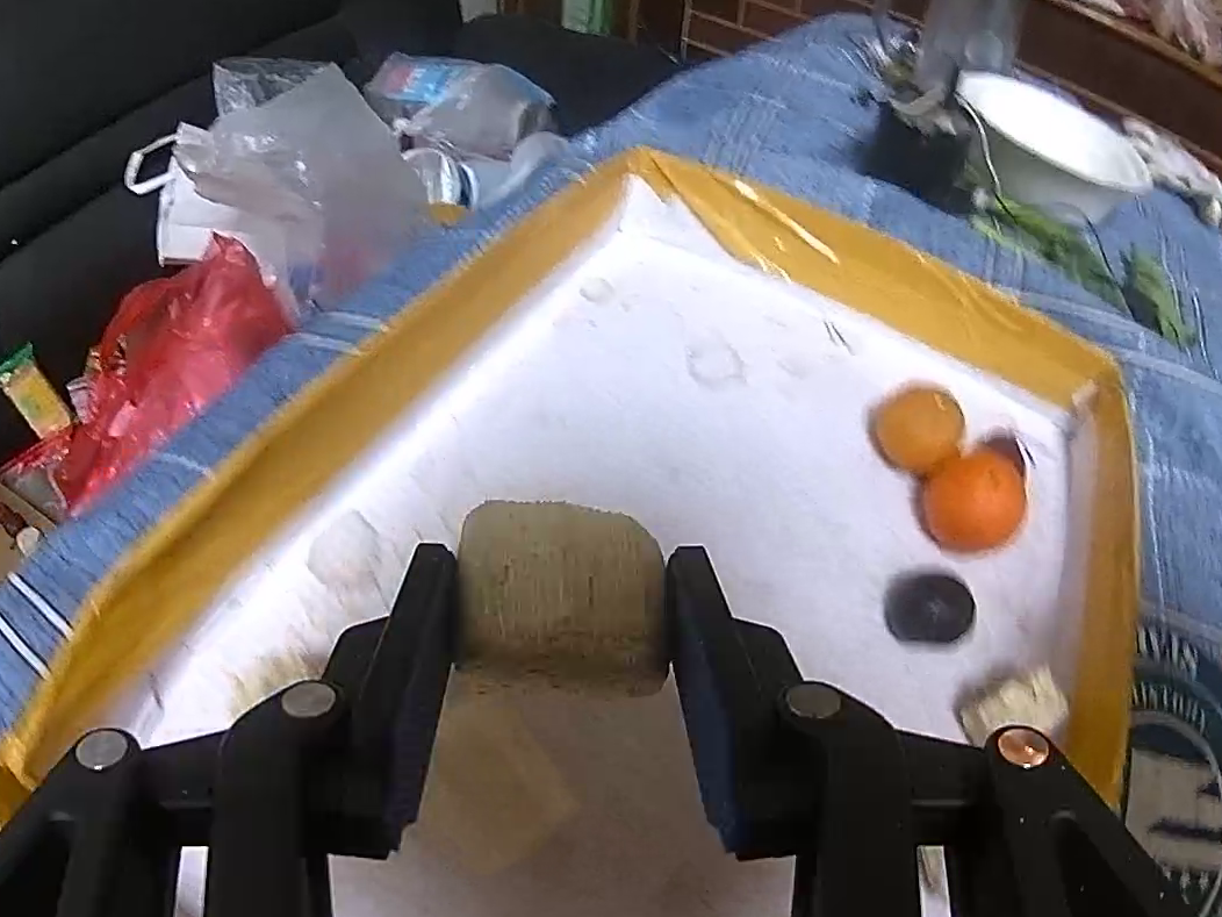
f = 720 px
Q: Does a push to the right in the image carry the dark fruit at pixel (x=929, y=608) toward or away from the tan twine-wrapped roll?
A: away from
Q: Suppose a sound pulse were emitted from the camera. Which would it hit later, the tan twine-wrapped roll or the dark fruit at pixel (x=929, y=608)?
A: the dark fruit
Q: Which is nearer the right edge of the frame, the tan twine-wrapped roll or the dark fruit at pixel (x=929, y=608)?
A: the dark fruit
